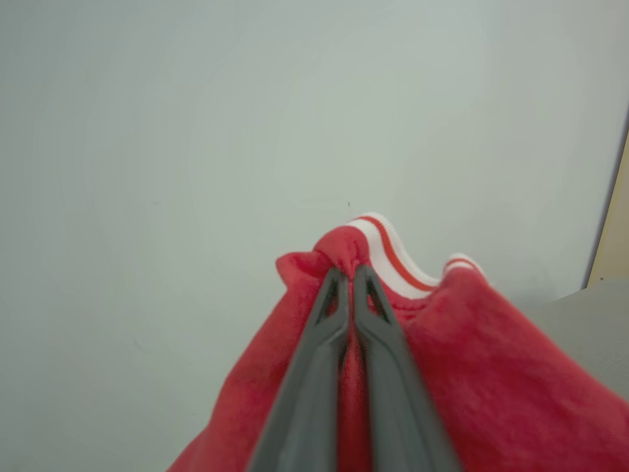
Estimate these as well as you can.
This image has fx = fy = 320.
Q1. how far away is the spot at pixel (124, 321) from the spot at pixel (572, 189)
A. 1.404 m
B. 0.738 m
A1. A

Q2. What distance is there between the spot at pixel (588, 249) and the spot at pixel (211, 301)?
A. 2.612 m
B. 1.495 m
C. 4.564 m
D. 7.972 m
A2. B

Q3. Estimate how far the spot at pixel (181, 403) lies from the spot at pixel (253, 54) in the physical scene.
A. 0.168 m
B. 0.638 m
C. 1.241 m
D. 0.327 m
A3. B

Q4. Looking at this photo, what's the depth of the spot at pixel (181, 403)?
A. 0.605 m
B. 0.278 m
C. 0.128 m
D. 1.319 m
A4. A

Q5. In this picture, how far from the camera is the spot at pixel (124, 321)?
A. 0.534 m
B. 0.347 m
A5. A

Q6. I'd like to know which is nearer the camera: the spot at pixel (253, 54) or the spot at pixel (270, 292).
A. the spot at pixel (270, 292)
B. the spot at pixel (253, 54)
A6. B

Q7. distance from camera to the spot at pixel (572, 189)?
A. 1.576 m
B. 1.077 m
A7. B

